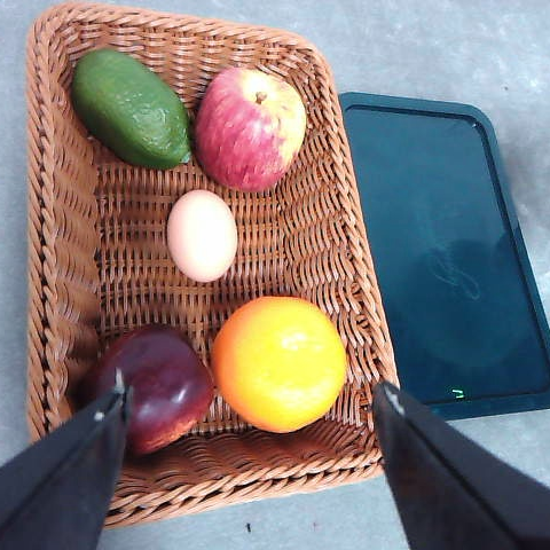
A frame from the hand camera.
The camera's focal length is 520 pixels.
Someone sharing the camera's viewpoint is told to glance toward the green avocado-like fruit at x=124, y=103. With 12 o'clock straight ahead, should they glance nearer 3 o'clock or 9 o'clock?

9 o'clock

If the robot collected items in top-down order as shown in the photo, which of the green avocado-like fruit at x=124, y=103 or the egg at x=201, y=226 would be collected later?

The egg

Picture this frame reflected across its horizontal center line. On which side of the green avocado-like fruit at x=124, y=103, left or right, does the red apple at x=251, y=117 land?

Right

